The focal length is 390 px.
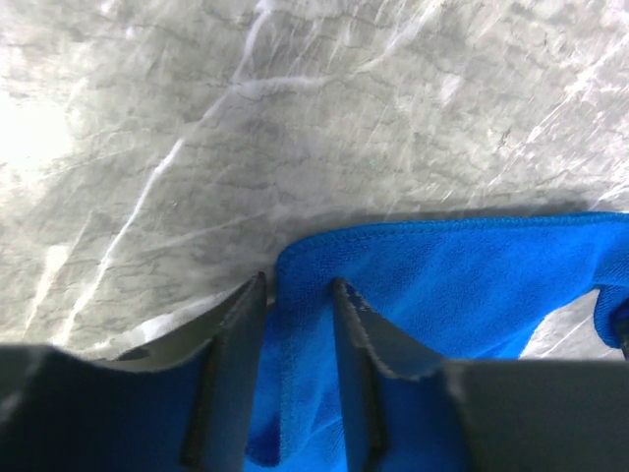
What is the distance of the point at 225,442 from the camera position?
0.09 meters

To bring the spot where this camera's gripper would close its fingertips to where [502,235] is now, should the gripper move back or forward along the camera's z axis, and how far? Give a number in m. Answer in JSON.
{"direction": "forward", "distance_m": 0.024}

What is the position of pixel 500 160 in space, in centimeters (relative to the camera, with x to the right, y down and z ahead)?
(8.1, -3.3, 16.4)

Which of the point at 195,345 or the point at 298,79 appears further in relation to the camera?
the point at 298,79

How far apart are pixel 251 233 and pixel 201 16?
6.9cm

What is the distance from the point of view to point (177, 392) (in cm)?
5.9

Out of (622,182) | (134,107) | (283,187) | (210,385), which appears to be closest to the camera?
(210,385)

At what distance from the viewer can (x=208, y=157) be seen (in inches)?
4.70

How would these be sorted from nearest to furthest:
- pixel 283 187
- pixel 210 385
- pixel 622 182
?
pixel 210 385
pixel 283 187
pixel 622 182

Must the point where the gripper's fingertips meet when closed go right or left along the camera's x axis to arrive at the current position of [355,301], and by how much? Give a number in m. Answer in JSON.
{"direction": "right", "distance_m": 0.018}

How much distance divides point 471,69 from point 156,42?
0.10 m

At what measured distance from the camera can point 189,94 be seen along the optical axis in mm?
108

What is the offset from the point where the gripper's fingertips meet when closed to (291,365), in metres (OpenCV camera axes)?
(-0.003, 0.034, 0.008)

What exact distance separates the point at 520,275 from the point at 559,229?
28 mm

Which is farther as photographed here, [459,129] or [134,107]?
[459,129]

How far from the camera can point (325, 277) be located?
0.15 m

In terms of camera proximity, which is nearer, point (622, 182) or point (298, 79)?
point (298, 79)

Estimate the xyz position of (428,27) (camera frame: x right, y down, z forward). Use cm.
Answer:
(3.7, -6.8, 12.3)

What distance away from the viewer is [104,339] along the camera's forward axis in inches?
5.50

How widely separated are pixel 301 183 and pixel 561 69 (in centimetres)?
11.4

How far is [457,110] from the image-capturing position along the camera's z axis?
14.3 centimetres

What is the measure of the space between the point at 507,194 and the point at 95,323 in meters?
0.18

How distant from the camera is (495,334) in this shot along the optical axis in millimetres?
196

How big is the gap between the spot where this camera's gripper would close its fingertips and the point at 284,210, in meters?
0.03

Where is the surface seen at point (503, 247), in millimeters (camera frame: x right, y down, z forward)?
(88, 4, 176)

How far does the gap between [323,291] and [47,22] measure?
117 millimetres

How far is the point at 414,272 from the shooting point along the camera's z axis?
164mm
